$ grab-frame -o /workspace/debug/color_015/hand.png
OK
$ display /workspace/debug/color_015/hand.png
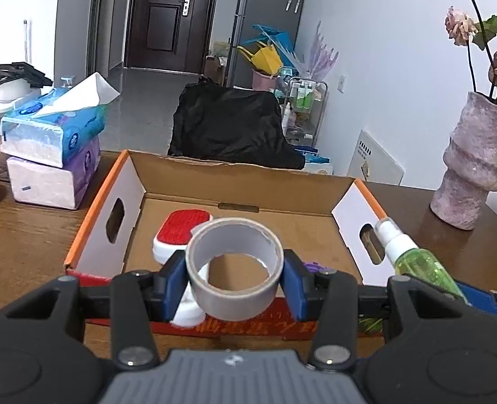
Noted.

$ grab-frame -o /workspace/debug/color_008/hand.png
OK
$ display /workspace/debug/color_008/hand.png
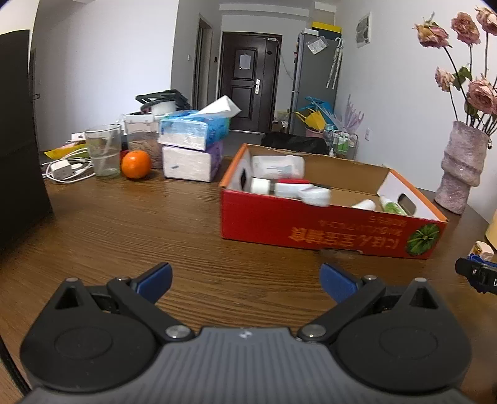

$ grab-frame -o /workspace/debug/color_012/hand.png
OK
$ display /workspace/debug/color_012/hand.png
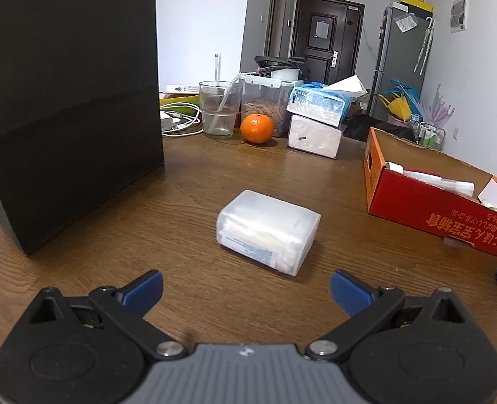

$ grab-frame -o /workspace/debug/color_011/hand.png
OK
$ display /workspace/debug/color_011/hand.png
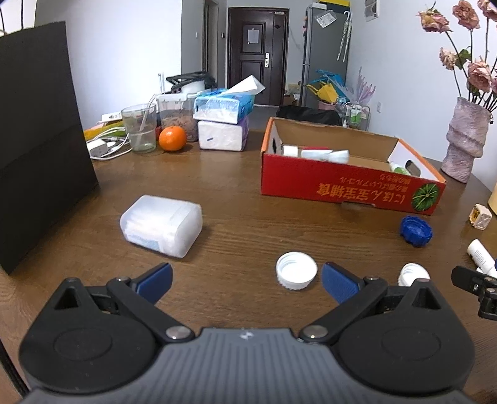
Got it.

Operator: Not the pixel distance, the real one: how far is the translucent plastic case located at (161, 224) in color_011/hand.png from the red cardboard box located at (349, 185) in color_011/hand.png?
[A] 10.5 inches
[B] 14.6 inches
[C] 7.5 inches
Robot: [A]
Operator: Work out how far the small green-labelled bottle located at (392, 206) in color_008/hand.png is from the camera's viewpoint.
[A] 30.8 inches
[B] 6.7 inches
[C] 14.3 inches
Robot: [C]
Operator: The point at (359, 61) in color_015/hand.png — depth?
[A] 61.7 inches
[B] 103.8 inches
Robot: [A]
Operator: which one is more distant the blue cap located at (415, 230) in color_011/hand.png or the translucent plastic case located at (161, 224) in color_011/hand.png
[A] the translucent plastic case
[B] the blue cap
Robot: [B]
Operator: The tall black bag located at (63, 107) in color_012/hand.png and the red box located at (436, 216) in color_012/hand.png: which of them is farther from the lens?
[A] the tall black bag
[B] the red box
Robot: [B]
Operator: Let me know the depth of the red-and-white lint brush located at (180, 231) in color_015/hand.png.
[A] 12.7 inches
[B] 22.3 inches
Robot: [A]
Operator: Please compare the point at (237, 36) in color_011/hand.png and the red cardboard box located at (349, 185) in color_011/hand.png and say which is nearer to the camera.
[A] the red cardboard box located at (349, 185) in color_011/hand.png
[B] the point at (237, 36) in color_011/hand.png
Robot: [A]
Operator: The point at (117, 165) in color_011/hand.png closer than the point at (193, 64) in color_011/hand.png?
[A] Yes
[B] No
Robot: [A]
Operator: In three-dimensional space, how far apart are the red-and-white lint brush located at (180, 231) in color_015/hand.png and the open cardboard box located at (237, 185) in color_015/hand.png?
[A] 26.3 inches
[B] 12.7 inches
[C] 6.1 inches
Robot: [C]
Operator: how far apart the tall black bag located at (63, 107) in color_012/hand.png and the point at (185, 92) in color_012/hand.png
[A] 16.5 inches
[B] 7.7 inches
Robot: [A]
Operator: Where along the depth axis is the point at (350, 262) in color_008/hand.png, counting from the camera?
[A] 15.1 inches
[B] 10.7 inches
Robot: [B]
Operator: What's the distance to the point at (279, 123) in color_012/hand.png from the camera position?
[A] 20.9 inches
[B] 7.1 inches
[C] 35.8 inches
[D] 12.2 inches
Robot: [A]
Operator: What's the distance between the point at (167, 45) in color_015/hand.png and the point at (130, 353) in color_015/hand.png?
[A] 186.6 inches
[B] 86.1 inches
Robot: [A]
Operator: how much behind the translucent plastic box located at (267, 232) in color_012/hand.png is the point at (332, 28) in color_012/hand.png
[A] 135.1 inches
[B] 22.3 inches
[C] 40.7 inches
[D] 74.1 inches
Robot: [A]
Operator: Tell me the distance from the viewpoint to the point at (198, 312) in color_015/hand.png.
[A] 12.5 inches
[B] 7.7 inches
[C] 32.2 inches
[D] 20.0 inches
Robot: [B]
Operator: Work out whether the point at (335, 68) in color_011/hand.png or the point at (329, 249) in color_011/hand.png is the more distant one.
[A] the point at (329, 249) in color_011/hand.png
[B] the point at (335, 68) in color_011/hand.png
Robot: [B]
